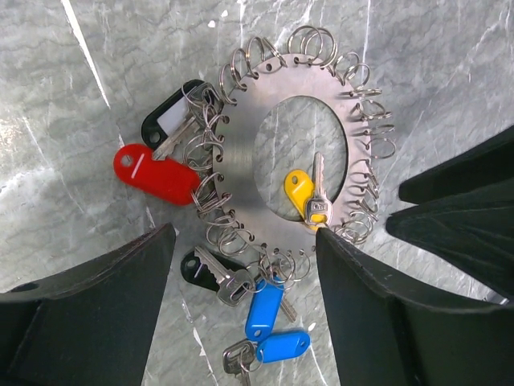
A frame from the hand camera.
If this photo were flipped upside down, would the yellow key at (x=303, y=193) appear below the black key at (x=211, y=272)? -> yes
In Hebrew reading order, which of the yellow key at (x=303, y=193) or the black key at (x=211, y=272) would be read first? -> the yellow key
A box must be placed so both the yellow key at (x=303, y=193) and the black key at (x=211, y=272) are to its left in the image. Which one should it sit just beside, the yellow key at (x=303, y=193) or the black key at (x=211, y=272)? -> the yellow key
